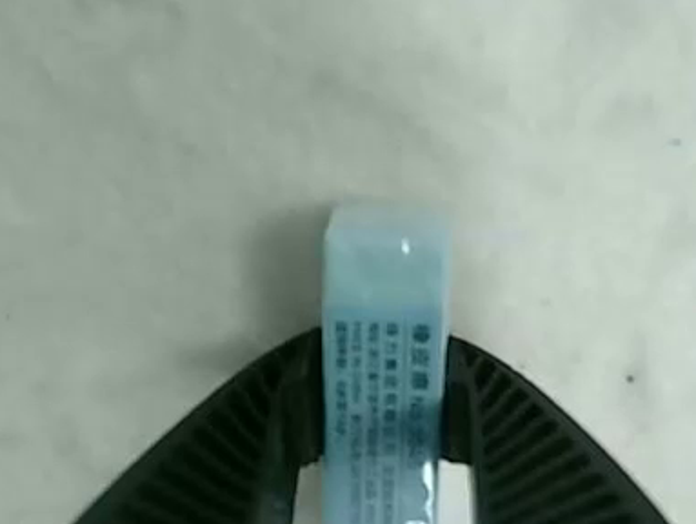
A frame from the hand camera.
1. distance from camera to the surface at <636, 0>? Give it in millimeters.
130 mm.
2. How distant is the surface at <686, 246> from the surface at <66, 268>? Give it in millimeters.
108 mm.
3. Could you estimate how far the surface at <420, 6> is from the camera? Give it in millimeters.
133 mm.
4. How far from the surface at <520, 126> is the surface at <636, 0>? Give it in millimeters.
27 mm.
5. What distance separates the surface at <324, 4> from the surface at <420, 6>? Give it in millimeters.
16 mm.
